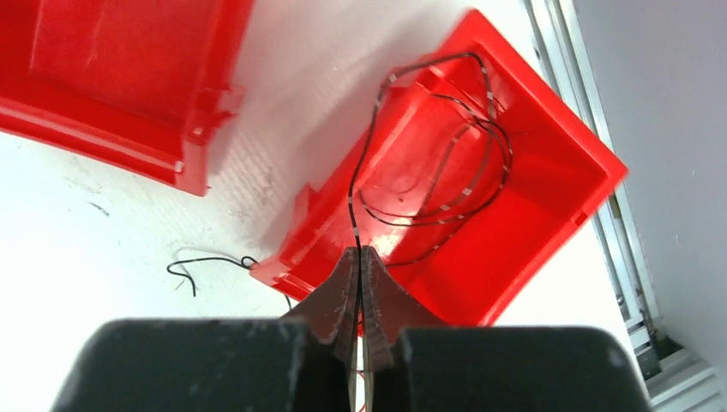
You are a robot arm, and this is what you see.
> At what distance from the camera does the point at column 579, row 264 appear? Use centimeters. Return JSON.
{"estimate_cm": 30.9}
> At what distance from the camera does the point at column 697, row 364 appear? Use centimeters. Return JSON.
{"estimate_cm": 37.2}
> At what distance from the camera does the point at column 661, row 123 appear? Use centimeters. Return JSON.
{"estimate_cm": 25.7}
> At what distance from the camera does the point at column 699, row 149 appear? Use centimeters. Return JSON.
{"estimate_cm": 24.6}
> At what distance from the camera does the point at column 206, row 145 appear? Use centimeters. Return JSON.
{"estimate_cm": 16.2}
> At what distance from the camera does the point at column 137, row 244 appear? Use centimeters. Return JSON.
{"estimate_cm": 24.4}
